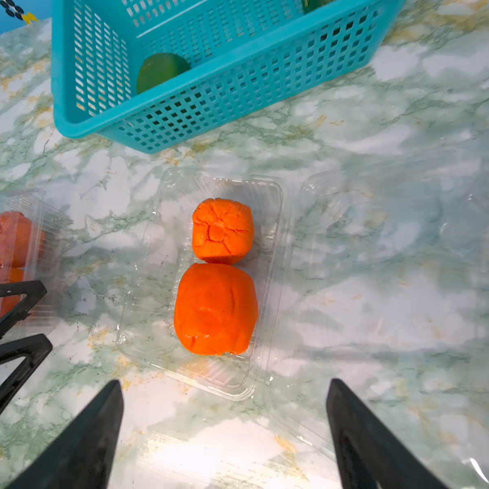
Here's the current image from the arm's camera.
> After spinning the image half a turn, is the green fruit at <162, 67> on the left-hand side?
No
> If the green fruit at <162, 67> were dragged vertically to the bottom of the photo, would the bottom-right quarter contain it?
No
